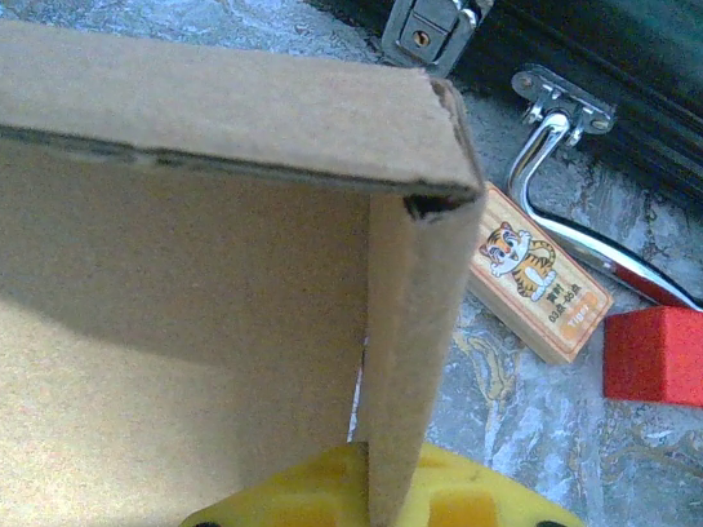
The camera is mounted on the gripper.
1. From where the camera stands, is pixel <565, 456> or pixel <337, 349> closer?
Pixel <337, 349>
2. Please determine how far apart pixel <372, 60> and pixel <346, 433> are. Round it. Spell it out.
Five inches
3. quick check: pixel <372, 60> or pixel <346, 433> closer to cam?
Pixel <346, 433>
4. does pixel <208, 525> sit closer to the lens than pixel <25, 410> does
Yes
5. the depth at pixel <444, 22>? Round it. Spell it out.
Six inches
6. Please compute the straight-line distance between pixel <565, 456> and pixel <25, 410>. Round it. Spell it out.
Six inches
